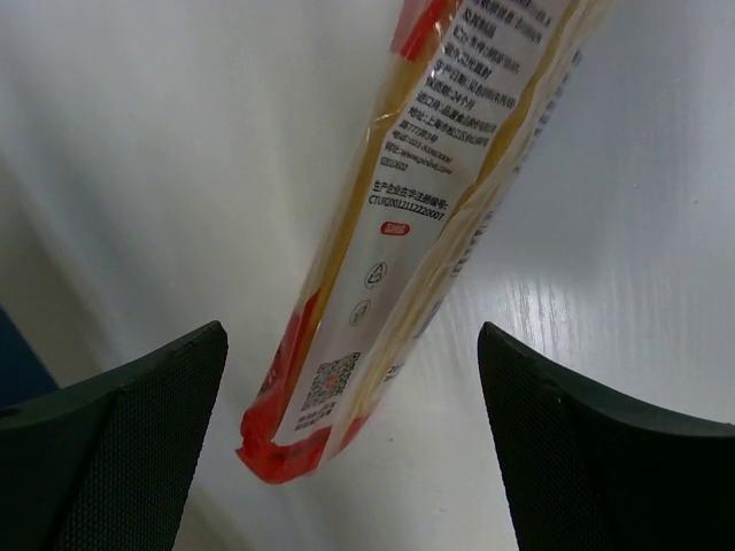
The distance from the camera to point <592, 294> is 7.2in.
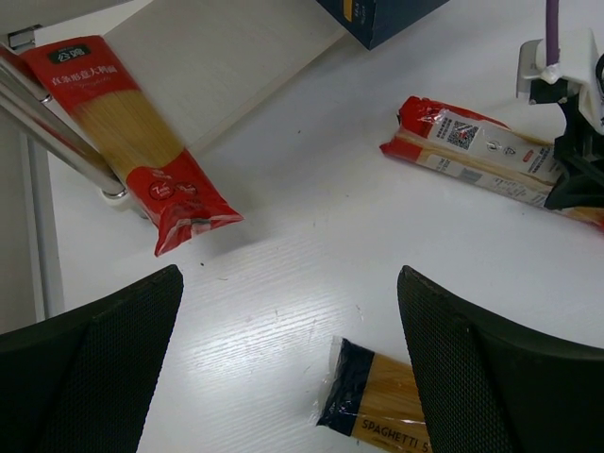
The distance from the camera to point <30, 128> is 10.1in.
